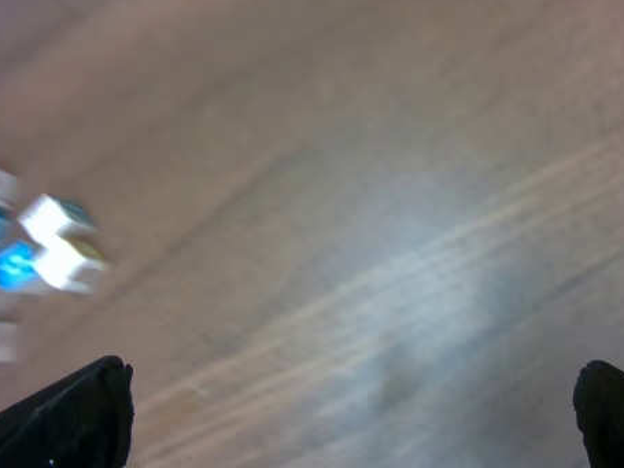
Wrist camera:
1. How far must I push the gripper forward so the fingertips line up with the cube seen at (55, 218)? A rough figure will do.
around 25 centimetres
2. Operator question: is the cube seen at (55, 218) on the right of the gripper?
nope
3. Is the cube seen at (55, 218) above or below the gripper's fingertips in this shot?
above
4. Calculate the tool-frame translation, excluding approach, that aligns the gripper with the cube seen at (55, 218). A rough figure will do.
left 25 centimetres, down 7 centimetres
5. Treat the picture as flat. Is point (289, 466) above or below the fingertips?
below
